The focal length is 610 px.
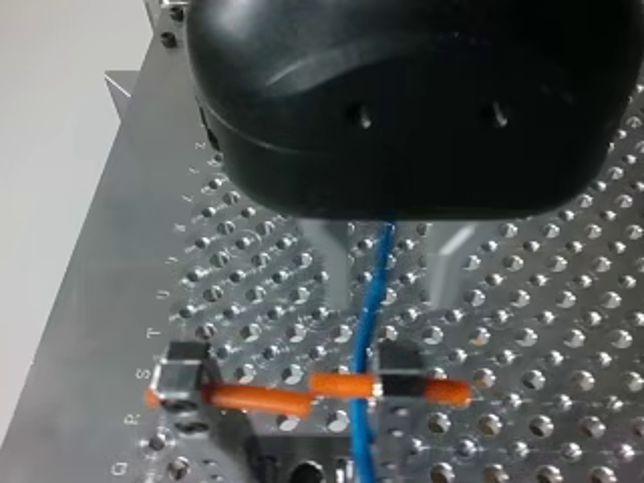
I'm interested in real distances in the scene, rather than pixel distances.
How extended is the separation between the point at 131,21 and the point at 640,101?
0.337 meters

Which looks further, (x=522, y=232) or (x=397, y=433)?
(x=522, y=232)

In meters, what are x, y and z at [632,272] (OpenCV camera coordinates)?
(0.140, 0.014, 0.270)

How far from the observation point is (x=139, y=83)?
38.4 cm

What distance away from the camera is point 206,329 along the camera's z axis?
0.889 feet

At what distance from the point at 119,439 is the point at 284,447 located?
6.7 centimetres

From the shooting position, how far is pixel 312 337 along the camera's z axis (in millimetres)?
261

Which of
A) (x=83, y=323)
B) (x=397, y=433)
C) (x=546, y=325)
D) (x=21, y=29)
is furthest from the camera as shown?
(x=21, y=29)

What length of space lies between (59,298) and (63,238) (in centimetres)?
4.3

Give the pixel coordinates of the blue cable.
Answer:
(373, 302)

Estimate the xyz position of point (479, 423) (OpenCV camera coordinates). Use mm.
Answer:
(63, 72, 239)

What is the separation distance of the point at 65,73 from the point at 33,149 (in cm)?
7.2

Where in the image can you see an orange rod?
(314, 387)

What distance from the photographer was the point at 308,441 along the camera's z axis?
9.09 inches

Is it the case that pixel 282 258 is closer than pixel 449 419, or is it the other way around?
pixel 449 419

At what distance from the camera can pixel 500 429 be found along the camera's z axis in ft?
0.772

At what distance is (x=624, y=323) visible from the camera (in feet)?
0.847

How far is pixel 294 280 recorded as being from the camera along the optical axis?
0.281m

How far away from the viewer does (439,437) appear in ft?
0.767
